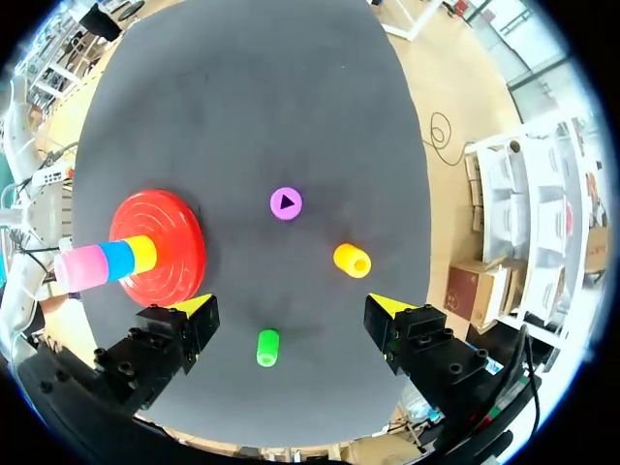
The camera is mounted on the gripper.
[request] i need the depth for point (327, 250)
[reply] 25.5 cm.
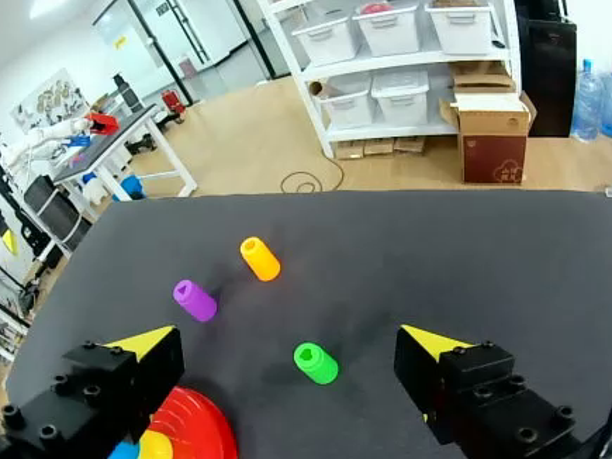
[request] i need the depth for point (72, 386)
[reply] 5.8 cm.
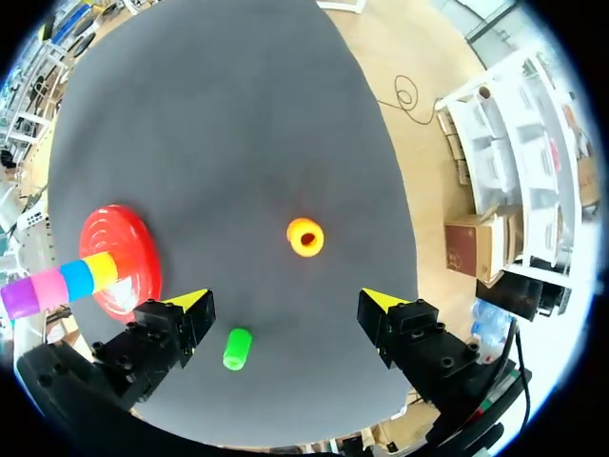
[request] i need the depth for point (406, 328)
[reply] 7.2 cm.
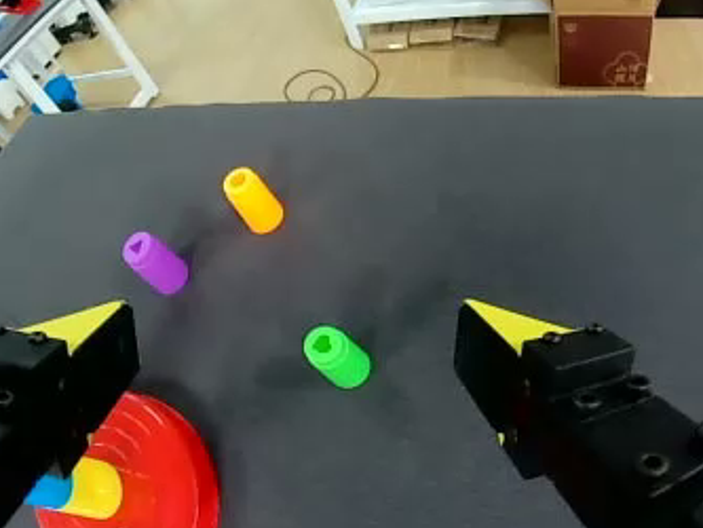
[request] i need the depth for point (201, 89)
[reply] 183.1 cm.
